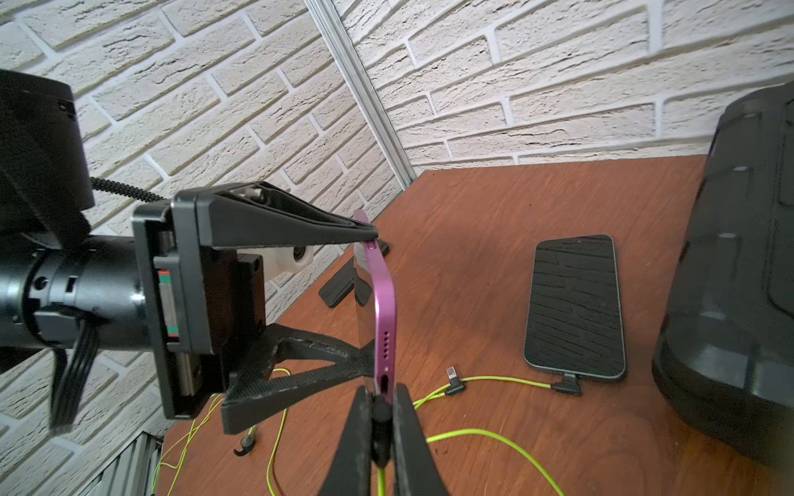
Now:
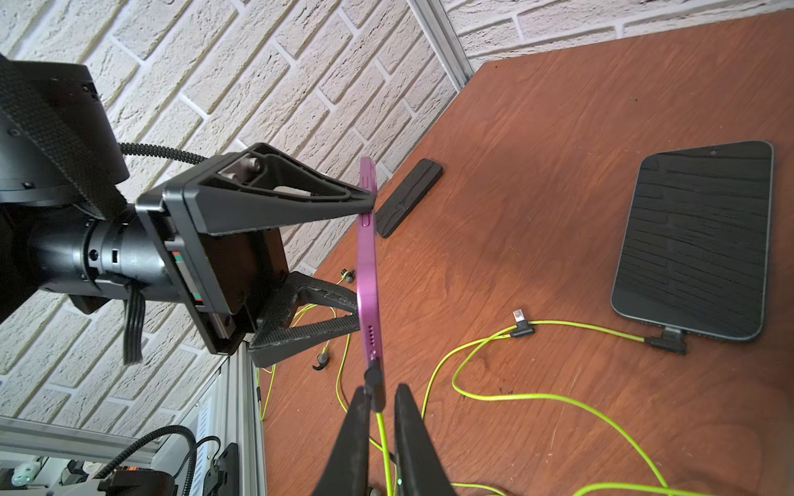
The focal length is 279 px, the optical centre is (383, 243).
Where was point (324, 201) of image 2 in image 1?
moved
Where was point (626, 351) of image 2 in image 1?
[538, 398]
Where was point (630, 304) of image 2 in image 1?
[537, 355]
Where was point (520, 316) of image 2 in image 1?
[453, 374]
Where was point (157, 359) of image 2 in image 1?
[14, 458]
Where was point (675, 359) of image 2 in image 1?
[574, 401]
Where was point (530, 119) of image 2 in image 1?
[459, 213]
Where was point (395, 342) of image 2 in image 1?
[333, 413]
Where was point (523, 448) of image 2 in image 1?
out of view
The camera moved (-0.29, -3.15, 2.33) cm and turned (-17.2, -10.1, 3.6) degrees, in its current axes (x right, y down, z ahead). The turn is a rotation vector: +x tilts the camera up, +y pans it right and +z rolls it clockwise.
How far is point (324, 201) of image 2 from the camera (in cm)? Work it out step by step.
Match in image 1: it moved, so can't triangulate
Depth ≈ 14.0 cm
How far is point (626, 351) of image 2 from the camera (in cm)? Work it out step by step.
Match in image 1: (538, 398)
Lens distortion: small, but non-square pixels can throw off triangulation
Depth ≈ 19.4 cm
